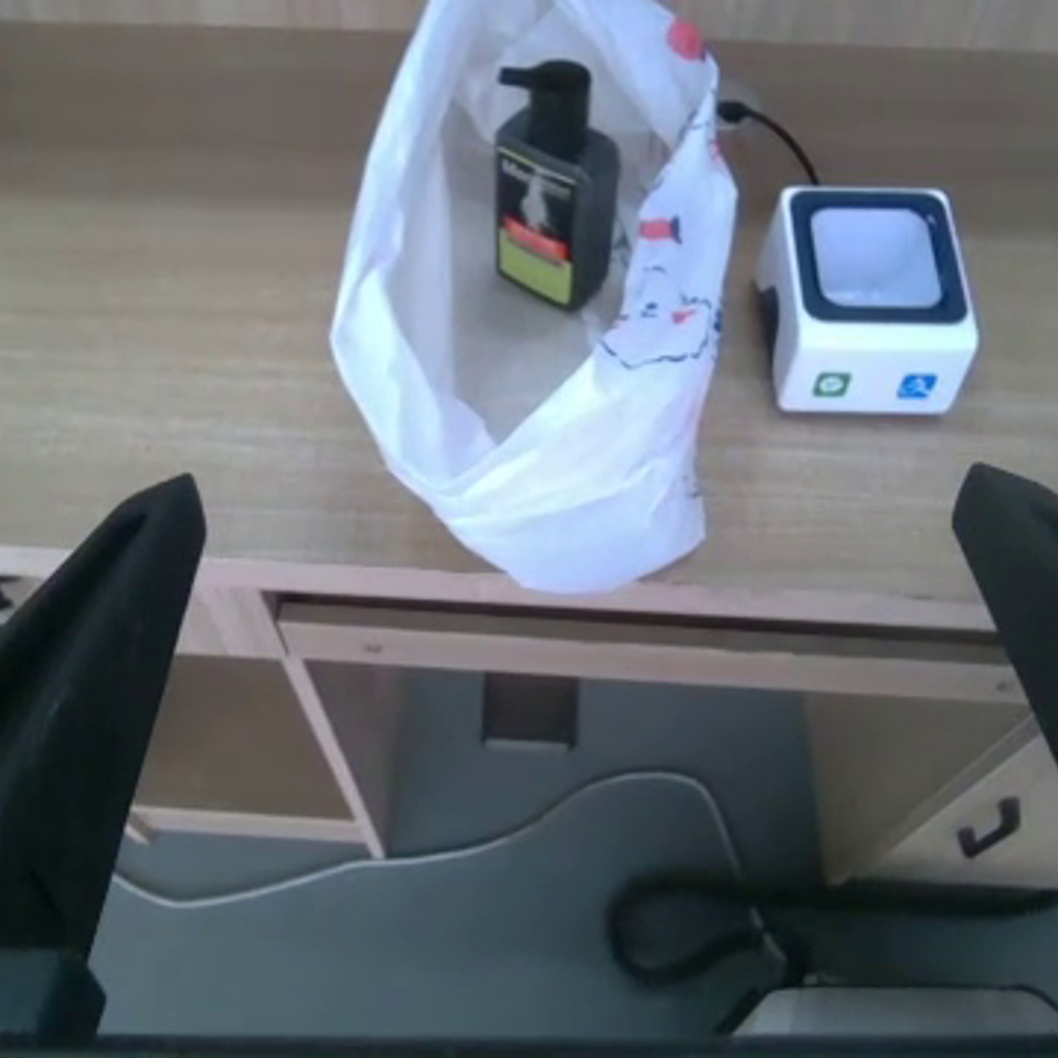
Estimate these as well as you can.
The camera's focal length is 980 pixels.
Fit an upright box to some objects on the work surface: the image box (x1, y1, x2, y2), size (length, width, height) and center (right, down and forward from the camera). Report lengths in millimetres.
- white square device: [755, 188, 979, 414]; [105, 98, 66]; [175, -118, 540] mm

